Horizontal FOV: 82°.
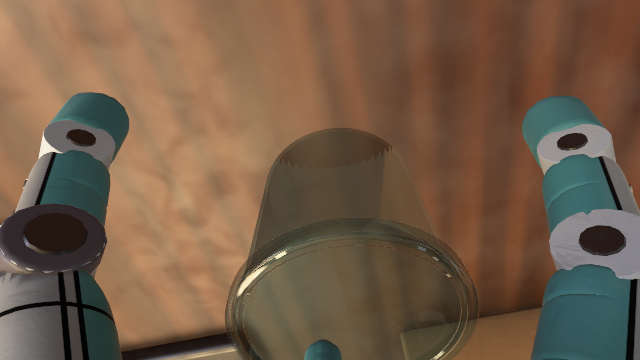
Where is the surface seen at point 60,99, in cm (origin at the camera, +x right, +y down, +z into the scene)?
(-14.1, -4.4, 19.9)

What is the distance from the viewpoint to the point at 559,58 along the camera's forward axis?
192 millimetres

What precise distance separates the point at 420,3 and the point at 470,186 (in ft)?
0.38

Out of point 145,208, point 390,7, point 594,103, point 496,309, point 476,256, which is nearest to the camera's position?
point 390,7

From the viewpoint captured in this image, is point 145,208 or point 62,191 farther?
point 145,208

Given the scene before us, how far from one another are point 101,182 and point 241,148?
142 millimetres

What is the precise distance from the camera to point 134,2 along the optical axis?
0.17 metres

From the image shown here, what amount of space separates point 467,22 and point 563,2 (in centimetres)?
4.6

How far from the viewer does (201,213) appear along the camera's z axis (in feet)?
0.80

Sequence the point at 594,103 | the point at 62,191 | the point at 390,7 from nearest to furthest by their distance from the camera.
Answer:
1. the point at 62,191
2. the point at 390,7
3. the point at 594,103

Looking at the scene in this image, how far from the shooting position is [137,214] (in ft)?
0.80

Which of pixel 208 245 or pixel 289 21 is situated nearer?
pixel 289 21

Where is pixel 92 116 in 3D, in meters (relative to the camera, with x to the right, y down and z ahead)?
(-0.054, -0.015, 0.086)

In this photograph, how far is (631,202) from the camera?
6.4 centimetres

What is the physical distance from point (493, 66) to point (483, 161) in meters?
0.06

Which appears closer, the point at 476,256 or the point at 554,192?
the point at 554,192

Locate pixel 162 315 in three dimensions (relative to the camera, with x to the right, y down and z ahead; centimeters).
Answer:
(-12.8, 11.1, 29.9)

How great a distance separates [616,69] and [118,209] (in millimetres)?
304

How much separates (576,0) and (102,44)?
0.23 m

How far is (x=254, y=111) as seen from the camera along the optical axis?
20.5 cm

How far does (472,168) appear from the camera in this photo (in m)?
0.23

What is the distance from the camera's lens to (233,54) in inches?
7.41

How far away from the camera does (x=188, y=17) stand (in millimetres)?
178
